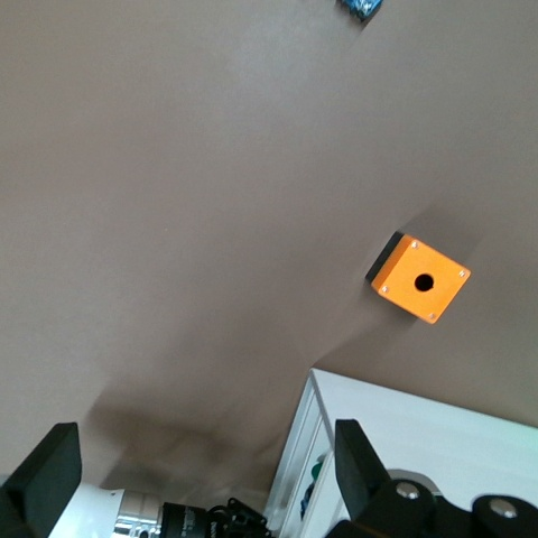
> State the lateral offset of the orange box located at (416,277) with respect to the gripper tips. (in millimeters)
Right by 218 millimeters.
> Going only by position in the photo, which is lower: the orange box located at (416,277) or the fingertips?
The fingertips.
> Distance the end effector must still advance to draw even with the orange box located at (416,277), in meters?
~0.326 meters.
